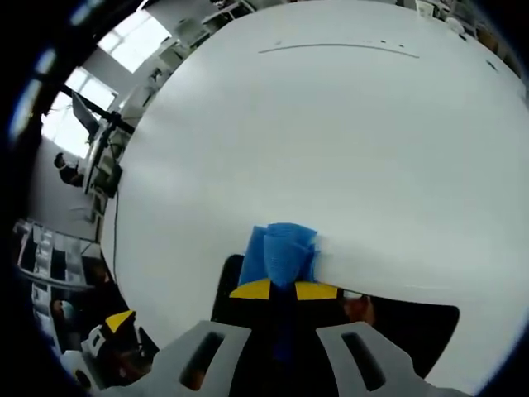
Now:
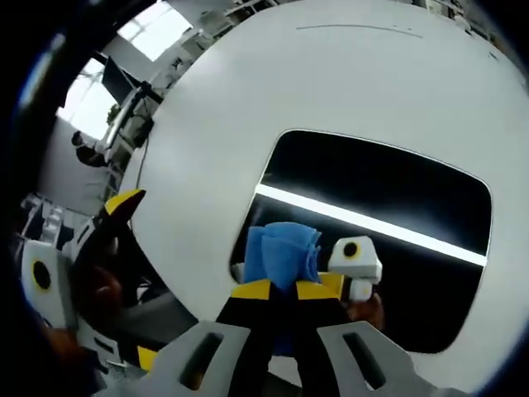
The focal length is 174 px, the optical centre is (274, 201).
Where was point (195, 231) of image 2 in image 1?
[173, 321]
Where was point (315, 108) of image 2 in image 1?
[265, 220]
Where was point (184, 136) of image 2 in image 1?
[145, 212]
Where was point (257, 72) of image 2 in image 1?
[207, 133]
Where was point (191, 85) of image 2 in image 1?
[151, 130]
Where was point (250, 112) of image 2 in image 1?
[199, 206]
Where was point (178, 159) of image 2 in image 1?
[143, 239]
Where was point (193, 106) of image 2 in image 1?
[151, 168]
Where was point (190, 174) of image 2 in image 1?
[156, 264]
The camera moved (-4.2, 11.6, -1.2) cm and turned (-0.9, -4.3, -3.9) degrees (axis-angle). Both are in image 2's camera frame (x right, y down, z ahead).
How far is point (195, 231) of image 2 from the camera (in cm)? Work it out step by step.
Same point in image 1: (173, 321)
Lens distortion: too large to triangulate
Estimated depth ≈ 19.1 cm
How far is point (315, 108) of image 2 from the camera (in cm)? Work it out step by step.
Same point in image 1: (265, 220)
Lens distortion: too large to triangulate
Estimated depth ≈ 16.8 cm
